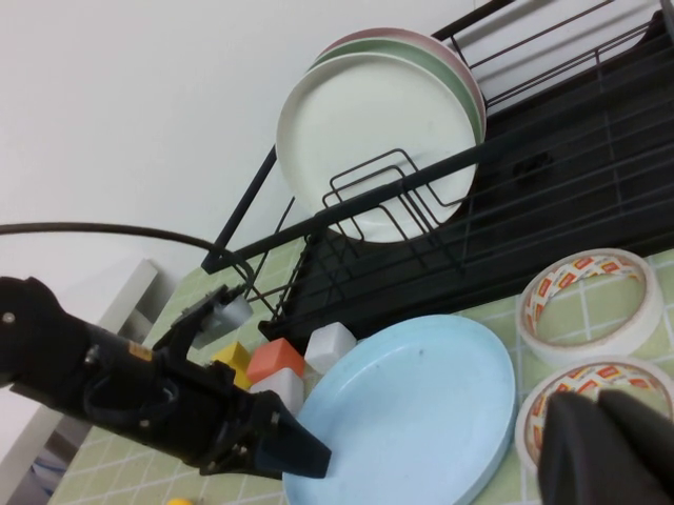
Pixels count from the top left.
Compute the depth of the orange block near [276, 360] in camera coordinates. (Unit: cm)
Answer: 56.3 centimeters.
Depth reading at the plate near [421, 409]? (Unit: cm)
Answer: 46.5 centimeters.
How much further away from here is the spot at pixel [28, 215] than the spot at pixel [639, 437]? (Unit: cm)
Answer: 94.5 centimeters.
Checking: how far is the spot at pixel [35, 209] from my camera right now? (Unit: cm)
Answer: 103.0 centimeters.
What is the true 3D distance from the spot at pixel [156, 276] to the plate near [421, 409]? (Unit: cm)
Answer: 69.8 centimeters.
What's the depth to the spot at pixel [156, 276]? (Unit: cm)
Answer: 105.8 centimeters.
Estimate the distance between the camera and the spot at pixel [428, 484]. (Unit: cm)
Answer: 41.3 centimeters.
